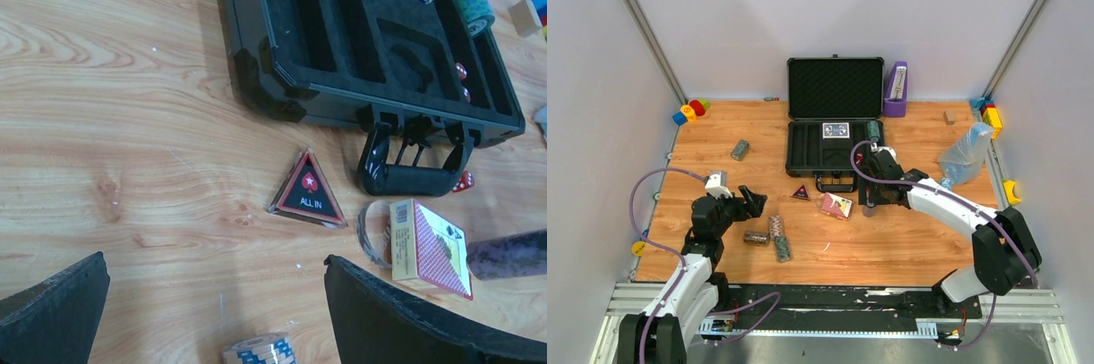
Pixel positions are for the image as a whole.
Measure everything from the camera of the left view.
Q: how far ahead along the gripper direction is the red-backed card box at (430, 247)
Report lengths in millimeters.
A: approx. 92 mm
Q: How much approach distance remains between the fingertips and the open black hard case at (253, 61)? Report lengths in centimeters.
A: approx. 17 cm
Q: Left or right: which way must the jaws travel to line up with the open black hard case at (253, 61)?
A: right
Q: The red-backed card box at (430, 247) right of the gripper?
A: yes
